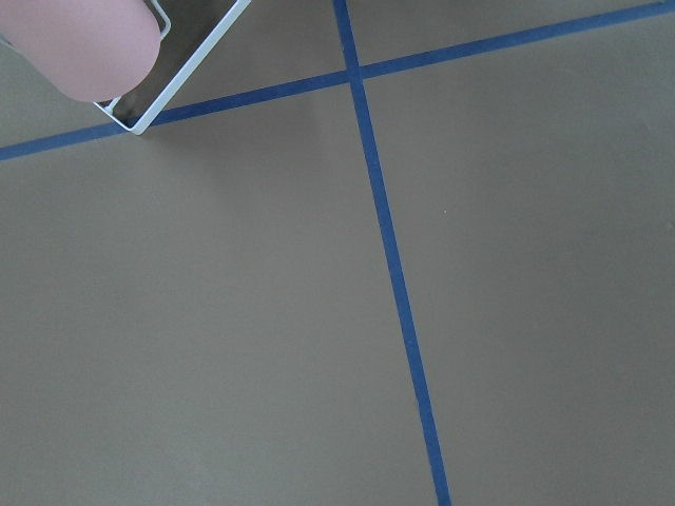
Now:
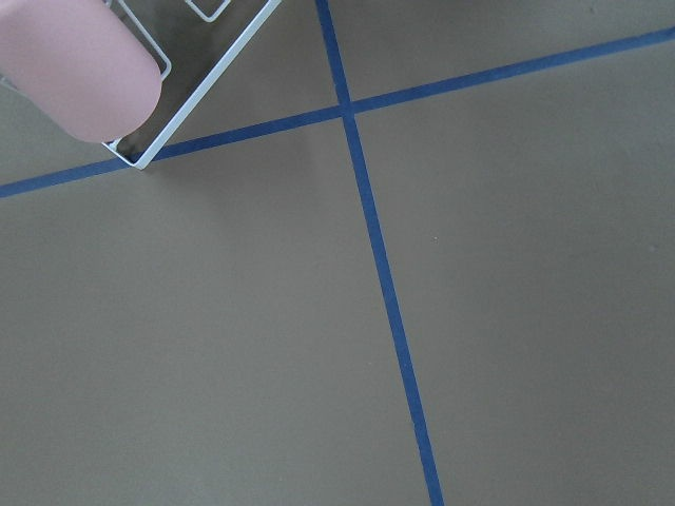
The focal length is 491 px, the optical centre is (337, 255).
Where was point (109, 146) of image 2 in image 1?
[104, 108]
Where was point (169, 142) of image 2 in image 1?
[167, 107]
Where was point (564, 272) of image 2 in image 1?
[577, 249]
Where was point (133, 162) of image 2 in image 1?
[129, 127]
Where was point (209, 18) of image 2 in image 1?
out of view
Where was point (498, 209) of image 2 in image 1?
[511, 182]
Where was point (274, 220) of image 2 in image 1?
[277, 191]
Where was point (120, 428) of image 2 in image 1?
[117, 402]
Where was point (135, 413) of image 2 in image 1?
[132, 387]
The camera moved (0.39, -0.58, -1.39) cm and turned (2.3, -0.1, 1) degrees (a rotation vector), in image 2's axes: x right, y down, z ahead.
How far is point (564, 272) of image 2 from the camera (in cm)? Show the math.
Same point in image 1: (577, 249)
Lens distortion: small
Without the rotation = (577, 249) rotated by (-2.3, 0.1, -1) degrees = (578, 265)
Shift in x = 578 - 564 = 14 px
Pixels from centre = 578 - 337 = 241 px
Depth = (focal length · move right - pixels from centre · move ahead) / shift = (491 · 0.39 - 241 · (-1.39)) / 14 = (191.49 - (-334.99)) / 14 = 526.48 / 14 = 37.6 cm
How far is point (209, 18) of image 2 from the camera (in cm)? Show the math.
Same point in image 1: out of view, so can't triangulate
Depth by eye ≈ 38.8 cm
